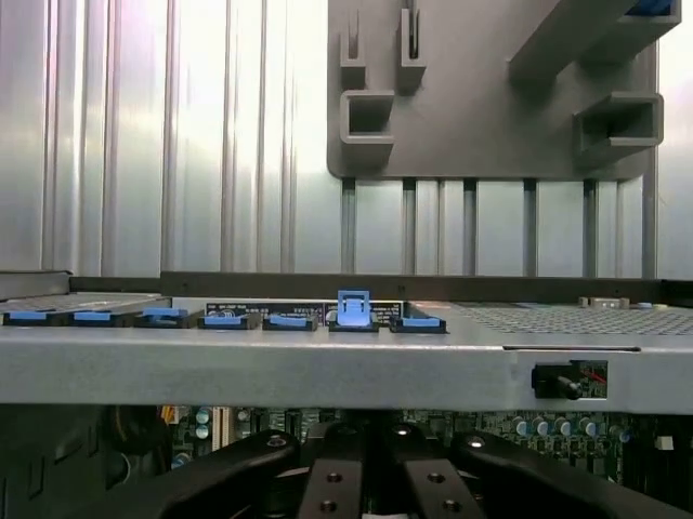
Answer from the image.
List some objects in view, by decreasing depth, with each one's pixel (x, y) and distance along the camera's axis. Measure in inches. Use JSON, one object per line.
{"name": "gray plastic tool holder", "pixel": [623, 124], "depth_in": 10.1}
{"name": "gray plastic tool holder", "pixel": [352, 48], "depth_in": 10.1}
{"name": "green circuit board", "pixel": [592, 442], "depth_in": 10.1}
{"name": "gray plastic tool holder", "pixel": [412, 66], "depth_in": 9.9}
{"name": "gray plastic tool holder", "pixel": [629, 35], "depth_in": 9.8}
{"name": "gray plastic tool holder", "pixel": [366, 143], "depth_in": 9.4}
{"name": "gray plastic tool holder", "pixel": [571, 27], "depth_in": 8.6}
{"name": "blue plastic clip", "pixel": [353, 309], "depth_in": 5.6}
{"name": "blue plastic clip", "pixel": [154, 313], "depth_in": 5.3}
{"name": "blue plastic clip", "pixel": [277, 320], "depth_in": 5.2}
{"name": "blue plastic clip", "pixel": [209, 320], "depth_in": 5.2}
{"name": "blue plastic clip", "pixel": [80, 316], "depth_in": 5.2}
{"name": "blue plastic clip", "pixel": [24, 315], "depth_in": 5.2}
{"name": "blue plastic clip", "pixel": [408, 322], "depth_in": 5.2}
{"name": "black chassis switch", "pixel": [549, 381], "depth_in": 4.3}

